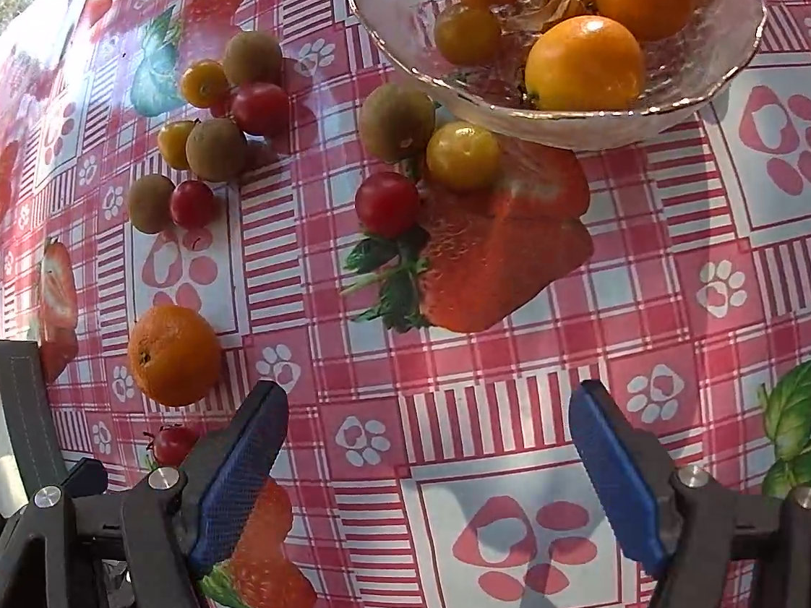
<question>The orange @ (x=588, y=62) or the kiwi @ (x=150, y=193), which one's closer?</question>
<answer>orange</answer>
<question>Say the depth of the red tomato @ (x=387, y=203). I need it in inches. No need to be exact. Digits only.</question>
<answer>5</answer>
